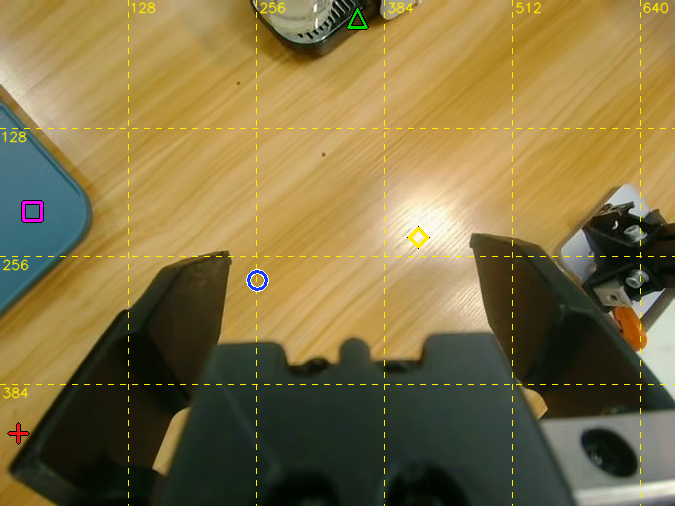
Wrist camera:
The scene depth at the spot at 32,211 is 257 millimeters.
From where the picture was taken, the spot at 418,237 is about 294 millimeters away.
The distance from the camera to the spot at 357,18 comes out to 272 millimeters.
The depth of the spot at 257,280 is 277 millimeters.
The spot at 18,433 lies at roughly 252 millimeters from the camera.
